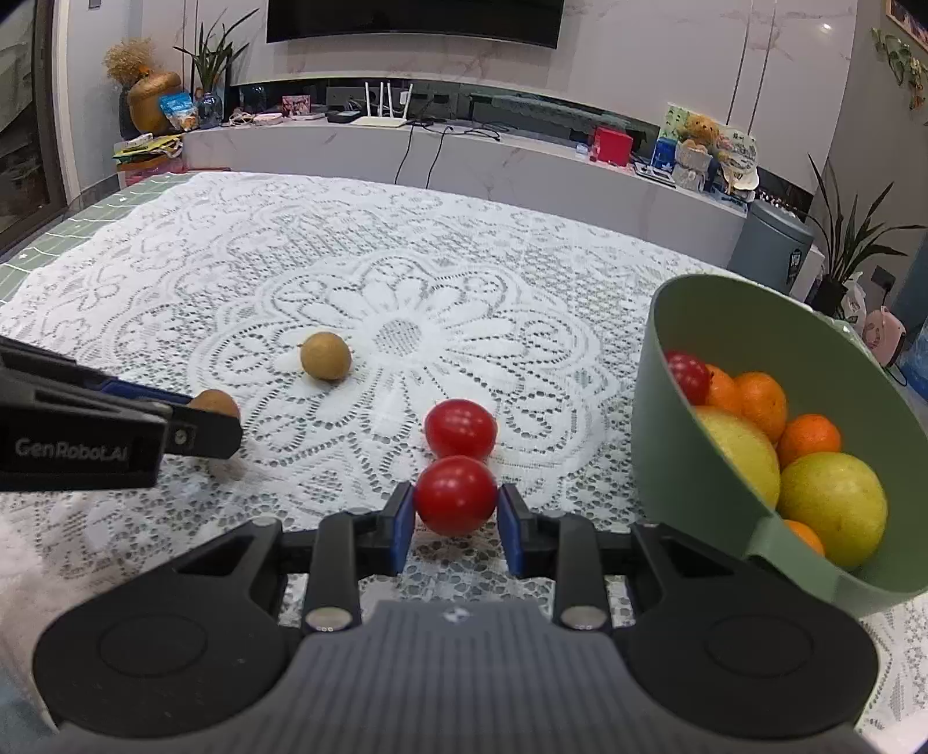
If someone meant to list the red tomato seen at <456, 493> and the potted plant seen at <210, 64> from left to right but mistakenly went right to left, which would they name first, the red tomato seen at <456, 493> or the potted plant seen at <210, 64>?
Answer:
The red tomato.
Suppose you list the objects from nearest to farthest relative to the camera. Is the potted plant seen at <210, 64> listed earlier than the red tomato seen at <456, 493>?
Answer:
No.
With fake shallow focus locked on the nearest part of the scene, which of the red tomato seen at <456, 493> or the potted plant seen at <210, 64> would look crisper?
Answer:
The red tomato.
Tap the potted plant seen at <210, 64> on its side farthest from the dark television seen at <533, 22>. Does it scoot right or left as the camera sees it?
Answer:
Right.
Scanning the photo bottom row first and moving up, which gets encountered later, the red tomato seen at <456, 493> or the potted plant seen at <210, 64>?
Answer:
The potted plant.
